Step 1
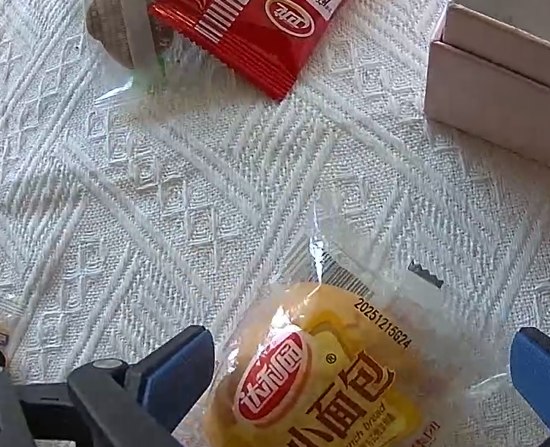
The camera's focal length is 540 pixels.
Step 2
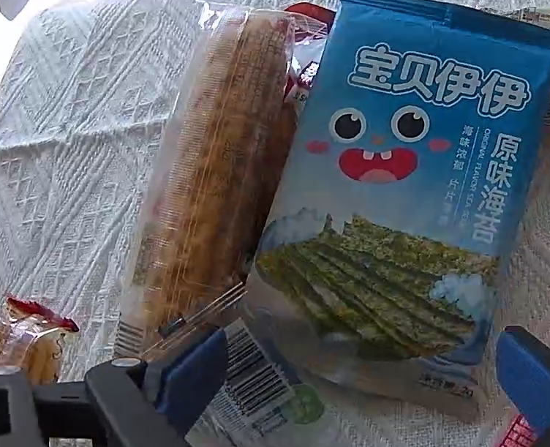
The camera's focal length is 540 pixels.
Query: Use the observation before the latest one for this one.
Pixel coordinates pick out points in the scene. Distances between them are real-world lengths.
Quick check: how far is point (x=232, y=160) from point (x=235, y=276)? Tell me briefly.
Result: That's roughly 4.4 cm.
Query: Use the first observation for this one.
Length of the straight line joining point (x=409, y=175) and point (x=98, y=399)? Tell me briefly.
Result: About 14.0 cm, straight-line.
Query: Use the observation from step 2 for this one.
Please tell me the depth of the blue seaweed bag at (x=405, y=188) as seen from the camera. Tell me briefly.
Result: Somewhere near 18.6 cm.
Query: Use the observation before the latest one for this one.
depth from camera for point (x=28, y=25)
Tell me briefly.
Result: 24.7 cm.
